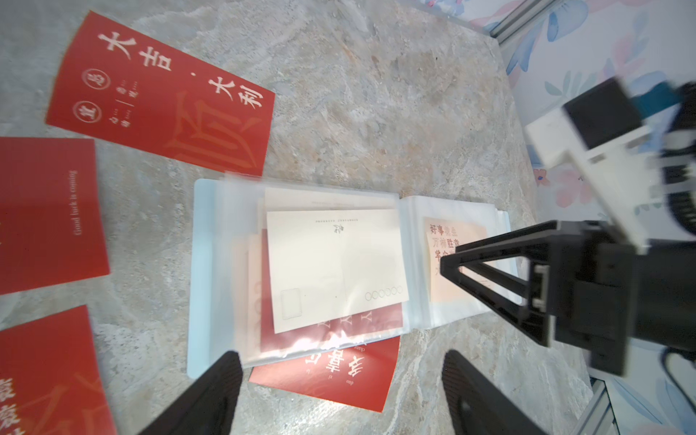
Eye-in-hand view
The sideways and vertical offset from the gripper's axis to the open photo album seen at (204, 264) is 111 mm left and 29 mm down.
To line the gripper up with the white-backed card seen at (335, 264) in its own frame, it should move 7 mm left and 48 mm down.
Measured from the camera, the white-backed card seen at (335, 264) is 227 mm away.
